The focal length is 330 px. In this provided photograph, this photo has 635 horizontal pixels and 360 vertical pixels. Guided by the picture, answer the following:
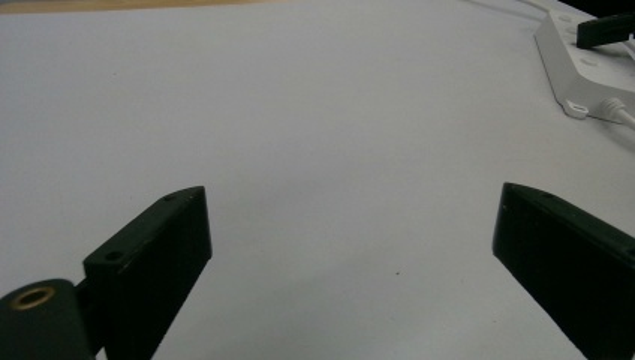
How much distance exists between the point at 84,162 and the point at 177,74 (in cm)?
11.4

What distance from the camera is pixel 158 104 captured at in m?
0.247

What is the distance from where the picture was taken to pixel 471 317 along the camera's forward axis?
15.7cm

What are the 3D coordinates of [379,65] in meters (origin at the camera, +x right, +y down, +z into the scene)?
(0.062, -0.115, 0.325)

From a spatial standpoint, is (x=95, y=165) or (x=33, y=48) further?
(x=33, y=48)

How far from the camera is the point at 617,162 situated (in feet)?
0.833

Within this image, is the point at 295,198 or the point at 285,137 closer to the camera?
the point at 295,198

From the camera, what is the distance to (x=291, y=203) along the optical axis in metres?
0.194

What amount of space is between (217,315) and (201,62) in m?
0.232

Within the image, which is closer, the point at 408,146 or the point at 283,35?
the point at 408,146

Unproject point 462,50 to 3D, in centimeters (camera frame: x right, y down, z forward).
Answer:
(16.5, -14.9, 37.0)

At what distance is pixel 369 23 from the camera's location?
0.398 metres

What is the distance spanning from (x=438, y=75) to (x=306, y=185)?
7.95 inches

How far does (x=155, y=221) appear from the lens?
7.1 cm

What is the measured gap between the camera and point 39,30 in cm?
30.4

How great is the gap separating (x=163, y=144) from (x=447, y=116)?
0.222 metres

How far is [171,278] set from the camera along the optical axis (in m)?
0.073

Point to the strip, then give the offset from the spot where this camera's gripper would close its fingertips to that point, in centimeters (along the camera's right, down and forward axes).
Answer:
[575, 74], offset (22.1, -10.2, 17.4)
